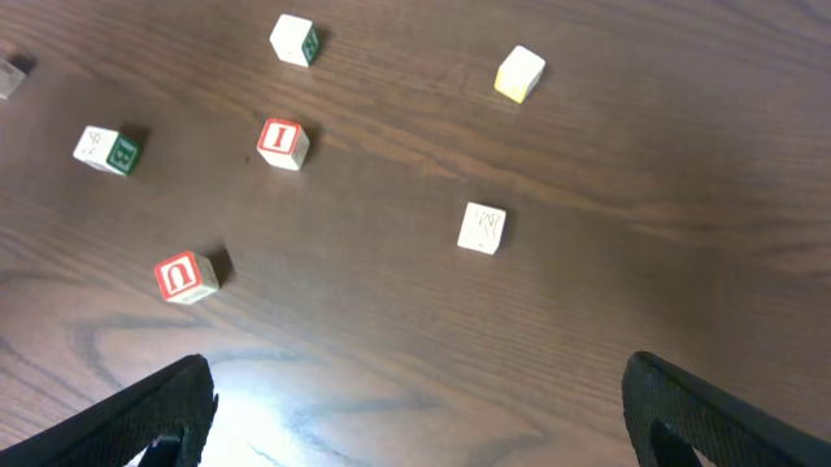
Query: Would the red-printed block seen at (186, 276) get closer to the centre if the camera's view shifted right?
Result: no
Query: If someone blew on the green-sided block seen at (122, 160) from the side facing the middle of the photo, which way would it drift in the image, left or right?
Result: left
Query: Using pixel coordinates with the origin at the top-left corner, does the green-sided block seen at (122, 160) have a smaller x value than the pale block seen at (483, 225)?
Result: yes
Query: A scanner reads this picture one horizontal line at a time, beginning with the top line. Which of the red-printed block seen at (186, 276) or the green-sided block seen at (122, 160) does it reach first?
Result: the green-sided block
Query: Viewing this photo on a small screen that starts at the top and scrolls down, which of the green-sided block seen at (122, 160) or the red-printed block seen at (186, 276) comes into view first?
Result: the green-sided block
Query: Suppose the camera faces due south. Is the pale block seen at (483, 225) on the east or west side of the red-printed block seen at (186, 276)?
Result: west
